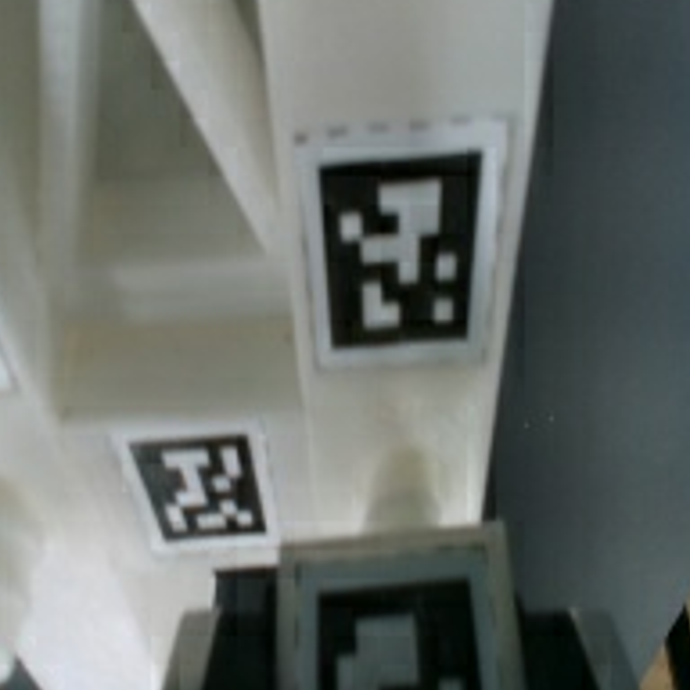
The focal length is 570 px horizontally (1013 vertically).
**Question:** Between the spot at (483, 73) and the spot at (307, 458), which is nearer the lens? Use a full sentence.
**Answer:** Depth-wise, of the spot at (307, 458) and the spot at (483, 73), the nearer is the spot at (483, 73).

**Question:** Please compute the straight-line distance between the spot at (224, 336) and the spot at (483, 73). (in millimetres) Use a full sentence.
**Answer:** The direct distance between the spot at (224, 336) and the spot at (483, 73) works out to 49 millimetres.

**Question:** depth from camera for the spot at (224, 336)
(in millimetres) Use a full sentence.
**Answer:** From the lens, the spot at (224, 336) is about 94 millimetres away.

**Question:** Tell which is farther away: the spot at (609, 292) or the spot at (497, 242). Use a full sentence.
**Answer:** From the camera's viewpoint, the farther of the spot at (609, 292) and the spot at (497, 242) is the spot at (609, 292).

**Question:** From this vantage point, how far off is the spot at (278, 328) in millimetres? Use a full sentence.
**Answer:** From the viewpoint of this photo, the spot at (278, 328) is 94 millimetres away.

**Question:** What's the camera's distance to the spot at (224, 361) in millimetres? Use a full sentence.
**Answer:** Looking through the camera, the spot at (224, 361) is about 93 millimetres away.

